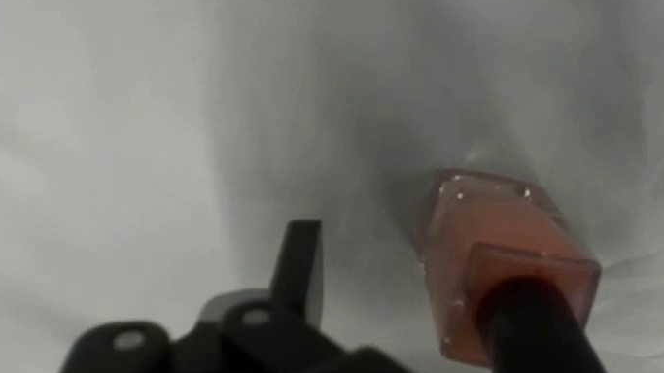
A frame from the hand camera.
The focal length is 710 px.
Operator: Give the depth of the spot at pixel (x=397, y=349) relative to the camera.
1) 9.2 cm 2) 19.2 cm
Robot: 2)
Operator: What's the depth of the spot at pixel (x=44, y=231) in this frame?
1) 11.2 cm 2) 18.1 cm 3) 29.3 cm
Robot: 2)
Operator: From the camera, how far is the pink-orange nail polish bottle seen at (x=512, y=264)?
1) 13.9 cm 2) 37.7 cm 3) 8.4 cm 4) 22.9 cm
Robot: 1)
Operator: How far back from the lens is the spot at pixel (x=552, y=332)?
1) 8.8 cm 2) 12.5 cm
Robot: 2)
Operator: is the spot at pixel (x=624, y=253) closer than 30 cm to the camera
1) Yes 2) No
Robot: 1)
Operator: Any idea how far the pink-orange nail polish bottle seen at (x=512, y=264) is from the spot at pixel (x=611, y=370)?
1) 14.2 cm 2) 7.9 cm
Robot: 2)
